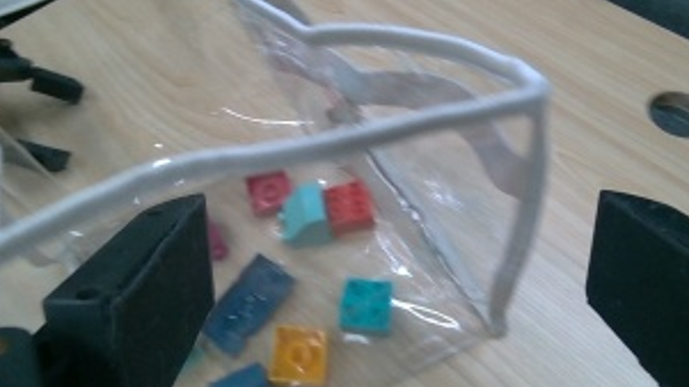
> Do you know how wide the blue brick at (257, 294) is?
33 millimeters
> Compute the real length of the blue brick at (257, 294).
65 millimeters
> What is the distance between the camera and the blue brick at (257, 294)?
336 millimeters
